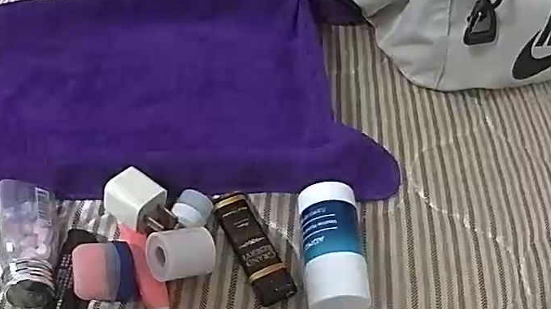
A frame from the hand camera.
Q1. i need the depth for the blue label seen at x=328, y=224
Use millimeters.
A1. 282 millimeters or so.

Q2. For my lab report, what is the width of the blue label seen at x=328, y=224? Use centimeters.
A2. Around 3.2 centimeters across.

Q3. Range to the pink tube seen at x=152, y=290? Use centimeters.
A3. 28.2 centimeters, roughly.

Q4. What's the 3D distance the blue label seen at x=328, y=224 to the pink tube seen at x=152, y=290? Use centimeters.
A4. About 10.8 centimeters apart.

